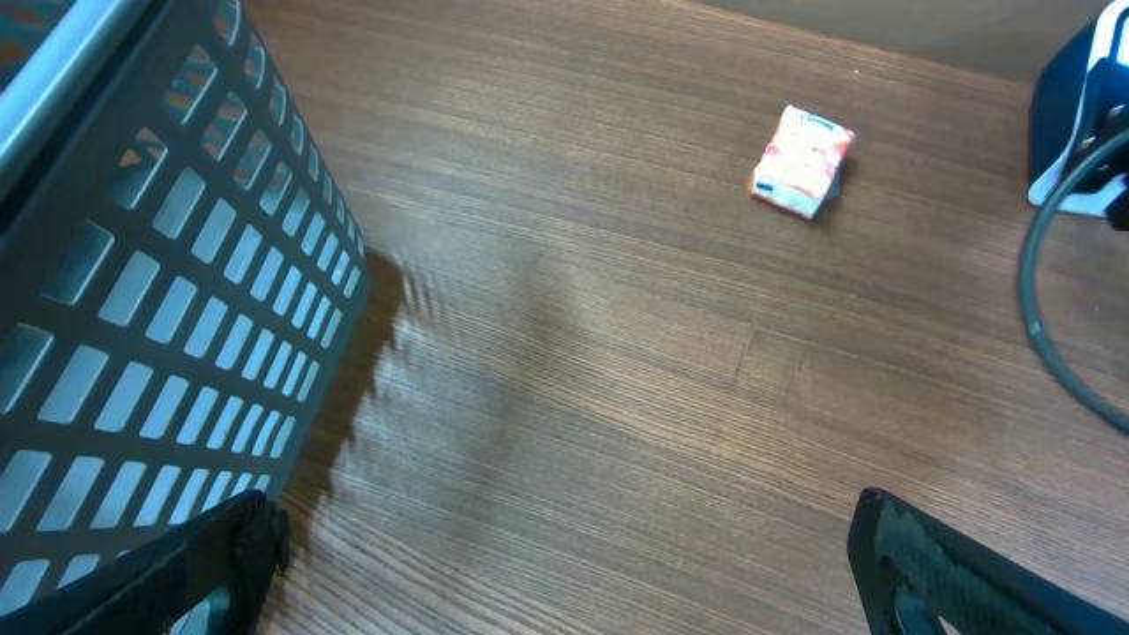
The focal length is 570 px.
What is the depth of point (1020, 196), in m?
0.427
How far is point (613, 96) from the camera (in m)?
0.481
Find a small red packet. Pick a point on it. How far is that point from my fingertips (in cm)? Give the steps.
Where the fingertips would meet: pixel (559, 521), depth ~ 9.5 cm
Small red packet: pixel (794, 179), depth ~ 40.7 cm
Forward = object depth - fingertip depth = 40.7 - 9.5 = 31.2 cm
Right of the fingertips ~ 16.5 cm
Down from the fingertips ~ -13.4 cm
Distance = sqrt(forward**2 + right**2 + down**2) = sqrt(31.2**2 + 16.5**2 + (-13.4)**2) = 37.8 cm
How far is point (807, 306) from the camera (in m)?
0.408
